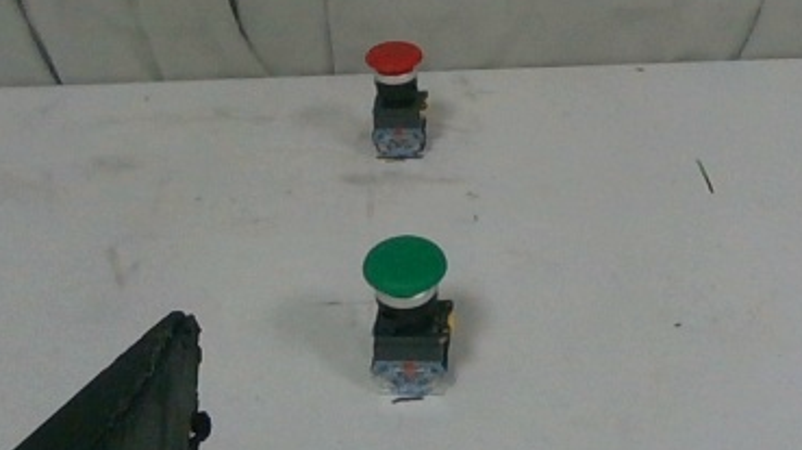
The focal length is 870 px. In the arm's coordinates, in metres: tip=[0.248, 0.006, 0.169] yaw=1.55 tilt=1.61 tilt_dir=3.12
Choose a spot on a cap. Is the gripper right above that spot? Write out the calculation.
Cap: at (407, 268)
Spot straight below the gripper: below the picture
Error right in the picture ≈ -0.034 m
Error up in the picture ≈ 0.242 m
Picture right, in the arm's axes = (cos(yaw), sin(yaw)) = (cos(1.55), sin(1.55)) = (0.021, 1.000)
Picture up, in the arm's axes = (-sin(yaw), cos(yaw)) = (-1.000, 0.021)
Move = error right × picture right + error up × picture up = -0.034 × (0.021, 1.000) + 0.242 × (-1.000, 0.021) = (-0.243, -0.029) m
New position = tip + move = (0.248, 0.006) + (-0.243, -0.029) = (0.005, -0.023) m
Distance to move = √((-0.243)² + (-0.029)²) = 0.245 m
Lined up (within 0.02 m)? 0.245 ≥ 0.02, so no
